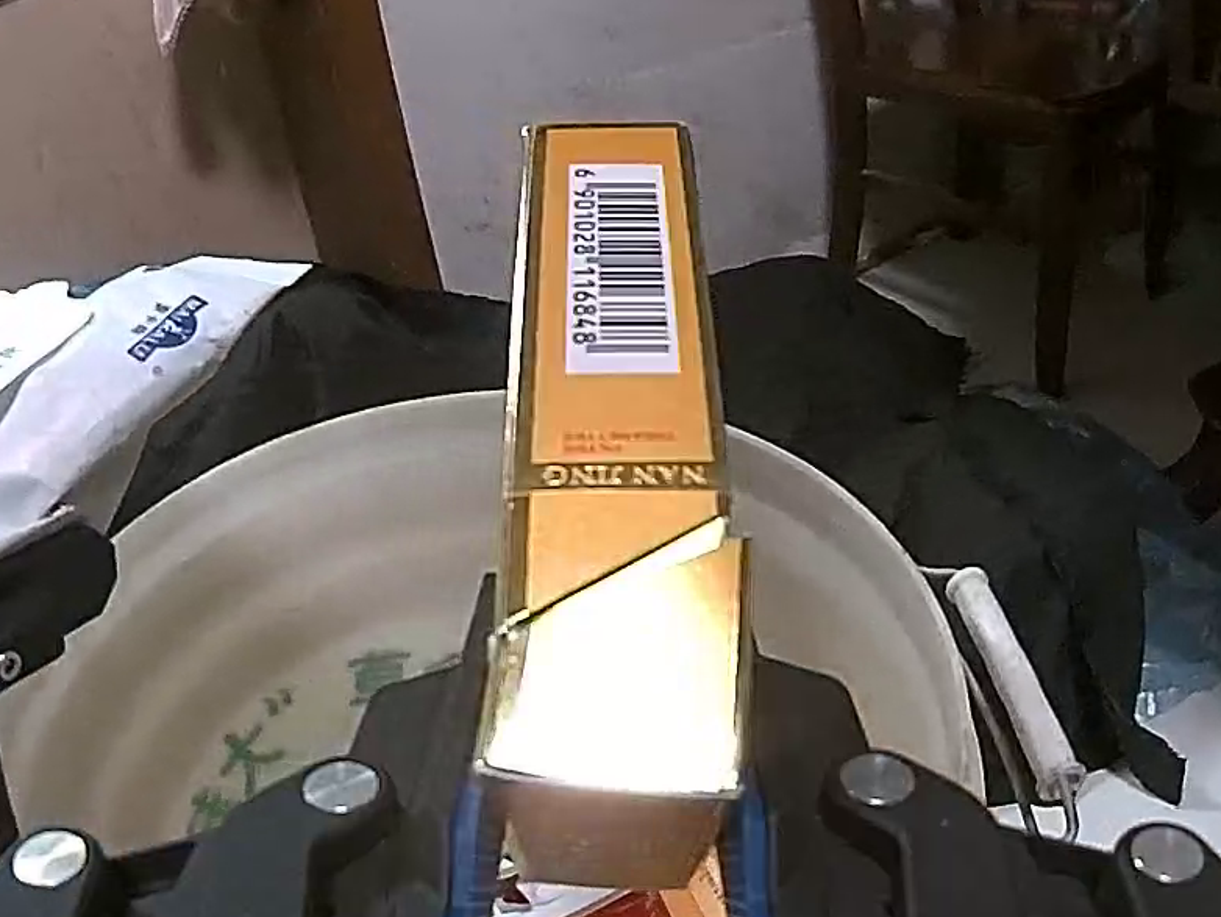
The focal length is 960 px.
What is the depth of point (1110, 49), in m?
1.237
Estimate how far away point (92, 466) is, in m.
0.153
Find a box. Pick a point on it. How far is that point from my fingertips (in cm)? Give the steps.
Where the fingertips would meet: at (621, 635), depth ~ 12.9 cm
Box: at (615, 641), depth ~ 8.6 cm
Forward = object depth - fingertip depth = 8.6 - 12.9 = -4.3 cm
Right of the fingertips ~ -0.1 cm
Down from the fingertips ~ -1.2 cm
Straight-line distance = sqrt(forward**2 + right**2 + down**2) = sqrt((-4.3)**2 + (-0.1)**2 + (-1.2)**2) = 4.5 cm
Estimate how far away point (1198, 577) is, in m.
0.765
